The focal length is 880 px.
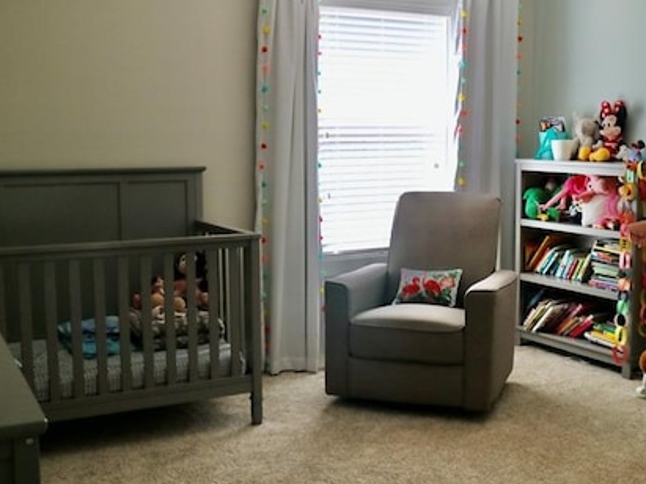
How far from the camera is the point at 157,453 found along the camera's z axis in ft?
11.0

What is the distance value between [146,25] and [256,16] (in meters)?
0.55

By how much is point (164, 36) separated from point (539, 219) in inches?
86.5

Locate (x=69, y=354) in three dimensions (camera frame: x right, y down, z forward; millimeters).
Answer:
(-1038, 462, 3638)

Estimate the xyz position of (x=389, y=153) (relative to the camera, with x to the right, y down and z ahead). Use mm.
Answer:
(365, -490, 4825)

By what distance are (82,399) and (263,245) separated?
134 cm

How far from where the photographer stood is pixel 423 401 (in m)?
3.72

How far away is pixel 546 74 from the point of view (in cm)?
512

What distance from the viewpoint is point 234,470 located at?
10.4 ft

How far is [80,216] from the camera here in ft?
13.2

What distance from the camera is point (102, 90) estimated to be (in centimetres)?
407

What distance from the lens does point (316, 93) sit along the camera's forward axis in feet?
14.5

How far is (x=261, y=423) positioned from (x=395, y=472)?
2.49 ft

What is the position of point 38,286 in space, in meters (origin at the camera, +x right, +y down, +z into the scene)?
(-1.27, 0.20, 3.98)

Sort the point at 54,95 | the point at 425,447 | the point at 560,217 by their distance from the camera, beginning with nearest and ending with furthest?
the point at 425,447 < the point at 54,95 < the point at 560,217

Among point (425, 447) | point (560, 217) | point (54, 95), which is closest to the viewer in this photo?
point (425, 447)

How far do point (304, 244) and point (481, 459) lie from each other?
1.62 metres

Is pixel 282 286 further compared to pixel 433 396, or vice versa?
pixel 282 286

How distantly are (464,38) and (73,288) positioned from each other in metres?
2.62

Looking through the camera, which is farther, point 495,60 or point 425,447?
point 495,60

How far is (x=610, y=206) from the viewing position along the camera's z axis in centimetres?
438

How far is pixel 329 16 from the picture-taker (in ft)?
15.0
